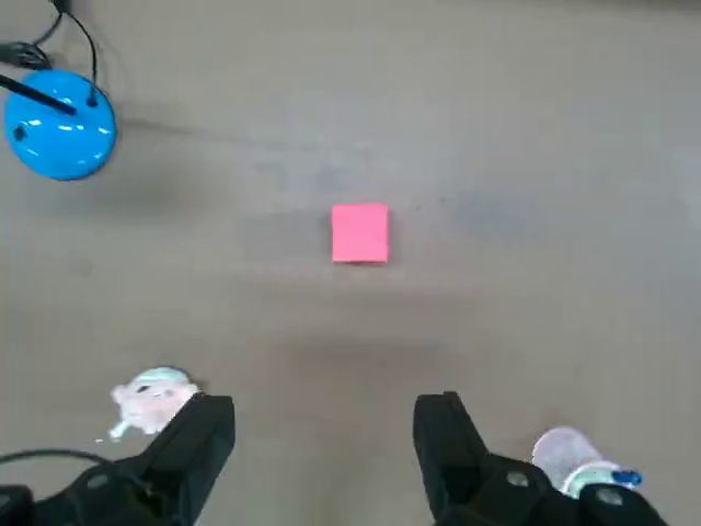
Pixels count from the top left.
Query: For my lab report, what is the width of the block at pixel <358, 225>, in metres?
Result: Around 0.061 metres
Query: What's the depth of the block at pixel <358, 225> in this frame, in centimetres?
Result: Around 46.5 centimetres
